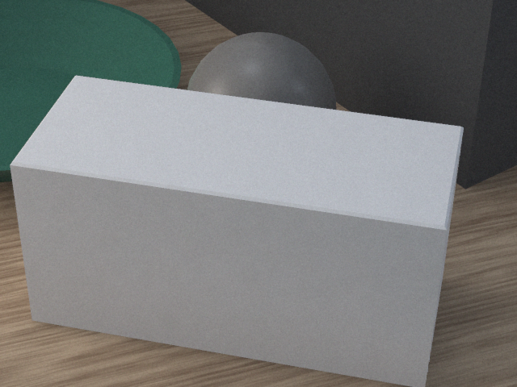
the point at 83,72 farther than the point at 60,120 by (mm): 139
the point at 22,15 farther than the box at pixel 239,226 by (mm): 178
d(the point at 60,120, the box at pixel 239,226) (mm): 69
the point at 111,374 camera depth (mm): 352
camera-to-point at 192,343 distance (mm): 359
measured depth of the point at 196,333 (mm): 356
